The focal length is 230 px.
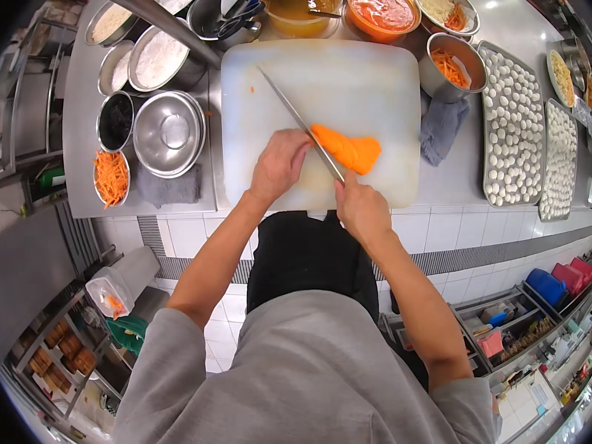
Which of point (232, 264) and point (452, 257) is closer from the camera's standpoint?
point (232, 264)

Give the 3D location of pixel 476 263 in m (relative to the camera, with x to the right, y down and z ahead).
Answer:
(1.514, 0.360, 1.448)

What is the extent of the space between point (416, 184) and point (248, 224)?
341 mm

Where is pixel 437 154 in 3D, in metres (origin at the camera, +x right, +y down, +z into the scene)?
(0.300, -0.145, 0.403)

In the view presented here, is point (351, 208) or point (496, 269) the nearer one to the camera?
point (351, 208)

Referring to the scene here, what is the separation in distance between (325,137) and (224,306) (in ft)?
4.967

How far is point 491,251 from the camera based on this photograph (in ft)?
4.641

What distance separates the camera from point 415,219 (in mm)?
1320

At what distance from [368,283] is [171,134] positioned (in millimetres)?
584

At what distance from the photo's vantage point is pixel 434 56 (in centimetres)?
32.0

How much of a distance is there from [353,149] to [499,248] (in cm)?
196.6

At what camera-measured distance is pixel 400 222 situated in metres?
1.320

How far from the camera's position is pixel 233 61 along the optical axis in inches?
13.53

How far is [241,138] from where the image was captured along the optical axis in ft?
1.317

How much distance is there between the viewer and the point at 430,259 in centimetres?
153.7

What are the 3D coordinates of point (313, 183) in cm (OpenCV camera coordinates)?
(3.3, -7.2, 42.7)

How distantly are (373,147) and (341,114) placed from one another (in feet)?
0.273

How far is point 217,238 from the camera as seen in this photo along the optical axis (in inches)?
14.21

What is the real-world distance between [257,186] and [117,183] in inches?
13.94

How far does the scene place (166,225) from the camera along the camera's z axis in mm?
1378
